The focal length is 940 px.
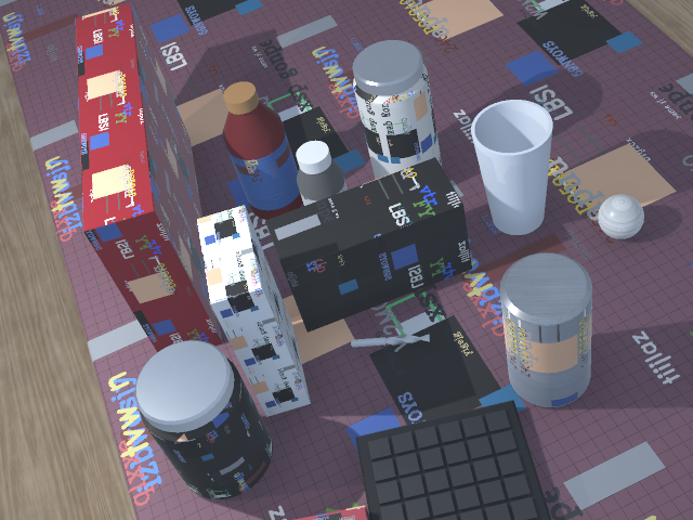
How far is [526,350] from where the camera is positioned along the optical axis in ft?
2.269

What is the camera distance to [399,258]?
31.81 inches

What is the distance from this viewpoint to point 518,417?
0.733 metres

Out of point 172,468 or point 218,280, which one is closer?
point 218,280

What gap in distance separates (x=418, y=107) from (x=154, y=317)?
295 mm

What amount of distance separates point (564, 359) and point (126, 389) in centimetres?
39.0

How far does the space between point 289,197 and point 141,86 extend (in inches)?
7.23

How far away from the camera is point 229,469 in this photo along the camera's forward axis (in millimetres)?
715

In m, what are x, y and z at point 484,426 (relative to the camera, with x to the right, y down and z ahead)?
(0.108, 0.130, 0.730)

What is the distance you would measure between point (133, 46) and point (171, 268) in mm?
228

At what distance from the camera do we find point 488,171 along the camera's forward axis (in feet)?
2.646

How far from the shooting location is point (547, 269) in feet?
2.242

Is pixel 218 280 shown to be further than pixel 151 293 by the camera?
No

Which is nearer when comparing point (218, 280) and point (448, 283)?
point (218, 280)

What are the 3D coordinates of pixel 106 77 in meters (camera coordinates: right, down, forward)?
(-0.212, -0.162, 0.834)

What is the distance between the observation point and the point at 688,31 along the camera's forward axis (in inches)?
93.87

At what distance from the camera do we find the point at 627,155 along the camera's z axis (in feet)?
2.966

